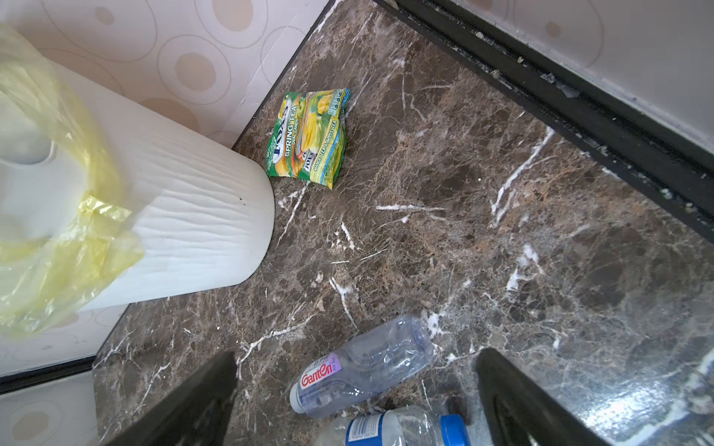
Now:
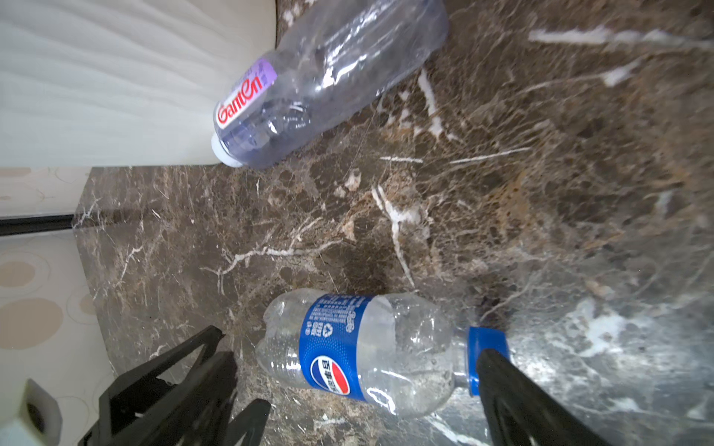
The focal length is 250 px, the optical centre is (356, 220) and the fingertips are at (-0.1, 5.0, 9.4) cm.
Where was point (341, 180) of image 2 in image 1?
[313, 278]
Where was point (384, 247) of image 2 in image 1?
[339, 310]
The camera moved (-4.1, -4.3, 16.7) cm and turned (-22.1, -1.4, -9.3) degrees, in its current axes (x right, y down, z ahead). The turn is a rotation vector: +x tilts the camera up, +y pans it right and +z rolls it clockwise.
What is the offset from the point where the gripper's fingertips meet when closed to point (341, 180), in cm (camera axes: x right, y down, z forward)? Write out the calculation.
In image 1: (313, 278)
Lens distortion: small
Without the rotation = (313, 278) rotated by (22.1, 1.4, 9.3) degrees = (319, 173)
Parallax in x = 319 - 341 = -22 px
Pixels from centre = 319 - 356 = -37 px
Depth = (focal length × move right - pixels from centre × move ahead) / parallax = (250 × (-4.1) - (-37) × 16.7) / (-22) = (-1025 - (-617.9)) / (-22) = -407.1 / (-22) = 18.5 cm
Right of the camera = (x - centre x) × depth / focal length = (341 - 356) × 18.5 / 250 = -1.1 cm
Down from the camera = (y - centre y) × depth / focal length = (180 - 220) × 18.5 / 250 = -3.0 cm
From the fingertips = (right, down, depth) - fingertips = (-1.1, -3.0, 18.5) - (-0.1, 5.0, 9.4) = (-1.0, -8.0, 9.1) cm
Between the fingers? no
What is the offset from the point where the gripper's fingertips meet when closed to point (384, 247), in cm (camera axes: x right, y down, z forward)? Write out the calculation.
In image 1: (339, 310)
Lens distortion: small
Without the rotation = (339, 310) rotated by (22.1, 1.4, 9.3) degrees = (340, 207)
Parallax in x = 340 - 384 = -44 px
Pixels from centre = 340 - 356 = -16 px
Depth = (focal length × move right - pixels from centre × move ahead) / parallax = (250 × (-4.1) - (-16) × 16.7) / (-44) = (-1025 - (-267.2)) / (-44) = -757.8 / (-44) = 17.2 cm
Right of the camera = (x - centre x) × depth / focal length = (384 - 356) × 17.2 / 250 = 1.9 cm
Down from the camera = (y - centre y) × depth / focal length = (247 - 220) × 17.2 / 250 = 1.9 cm
From the fingertips = (right, down, depth) - fingertips = (1.9, 1.9, 17.2) - (-0.1, 5.0, 9.4) = (2.0, -3.1, 7.8) cm
Between the fingers? no
